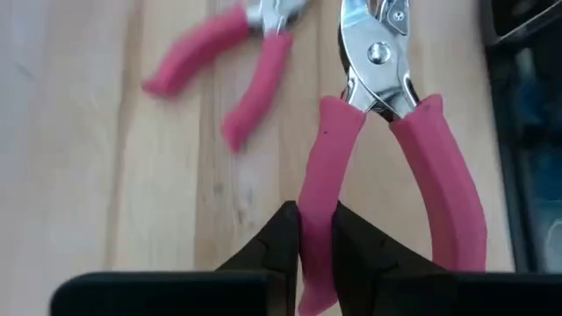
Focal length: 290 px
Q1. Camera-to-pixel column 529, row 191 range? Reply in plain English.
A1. Somewhere near 18.1 cm.

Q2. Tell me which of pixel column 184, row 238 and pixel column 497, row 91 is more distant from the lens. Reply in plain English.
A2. Pixel column 497, row 91, by depth.

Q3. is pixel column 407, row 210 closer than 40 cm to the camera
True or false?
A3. true

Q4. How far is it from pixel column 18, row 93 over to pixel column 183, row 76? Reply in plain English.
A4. approx 9.3 cm

